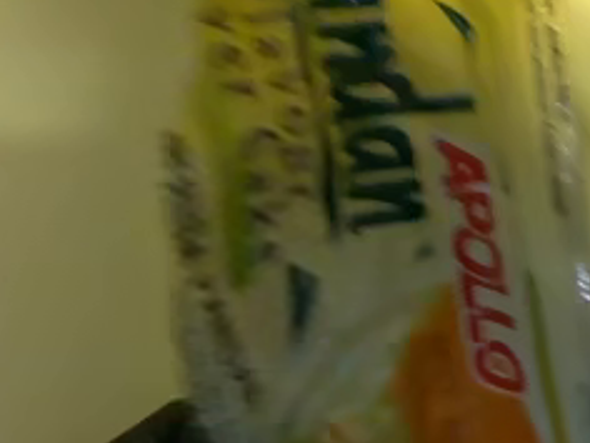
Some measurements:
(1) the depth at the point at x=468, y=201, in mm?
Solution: 92 mm
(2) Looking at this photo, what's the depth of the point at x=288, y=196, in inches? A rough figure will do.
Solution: 4 in
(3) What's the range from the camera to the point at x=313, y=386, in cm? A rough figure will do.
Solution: 10 cm
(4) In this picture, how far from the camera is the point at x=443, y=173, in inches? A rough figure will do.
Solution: 4 in
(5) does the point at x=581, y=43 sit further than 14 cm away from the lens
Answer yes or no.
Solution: no
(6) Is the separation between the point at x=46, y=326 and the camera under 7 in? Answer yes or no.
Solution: yes
